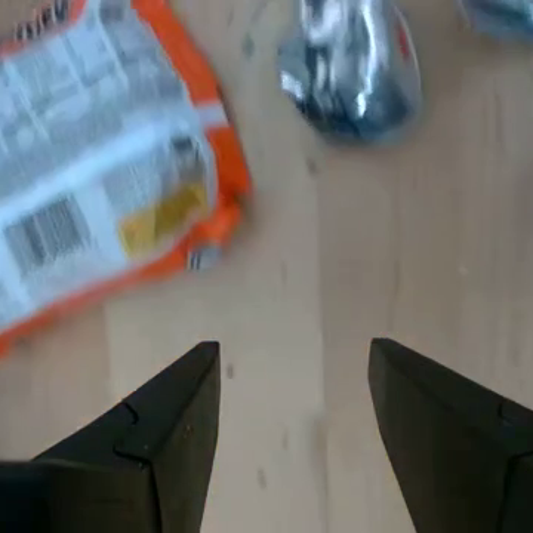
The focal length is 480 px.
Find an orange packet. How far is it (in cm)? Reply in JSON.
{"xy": [65, 169], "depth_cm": 16.9}
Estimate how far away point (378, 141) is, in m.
0.16
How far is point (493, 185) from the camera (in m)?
0.15
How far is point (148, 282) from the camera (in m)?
0.20
